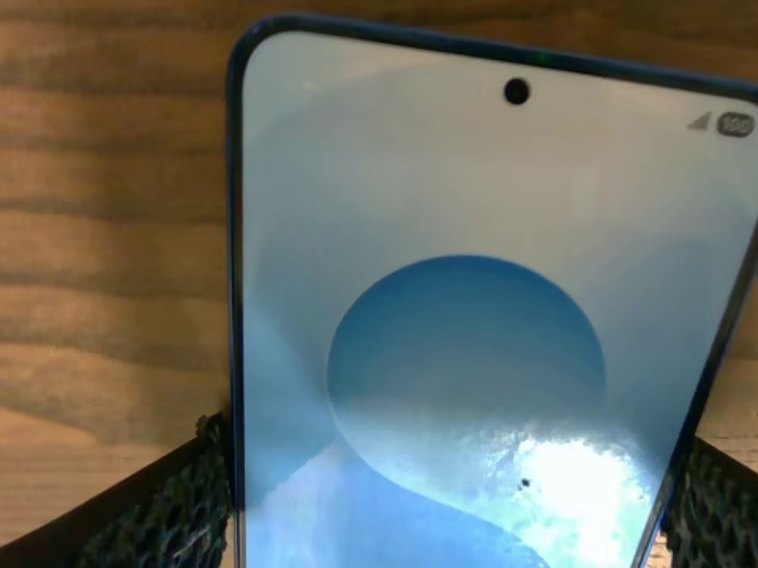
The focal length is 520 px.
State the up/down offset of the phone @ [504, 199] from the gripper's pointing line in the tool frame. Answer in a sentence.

The phone @ [504, 199] is 5.1 centimeters up.

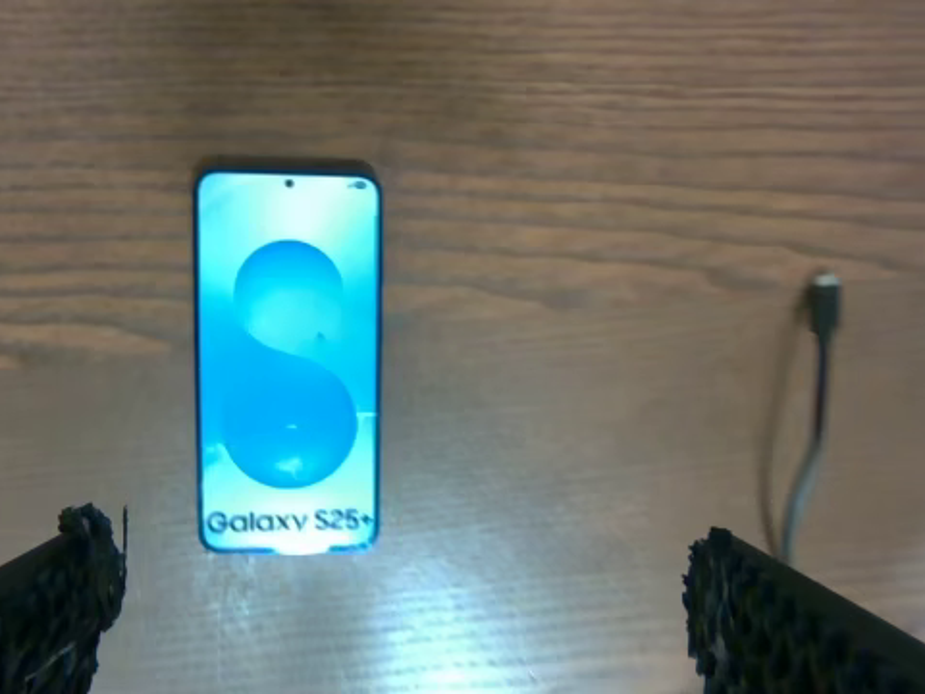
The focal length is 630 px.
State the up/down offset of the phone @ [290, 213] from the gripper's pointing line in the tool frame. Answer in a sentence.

The phone @ [290, 213] is 1.0 centimeters up.

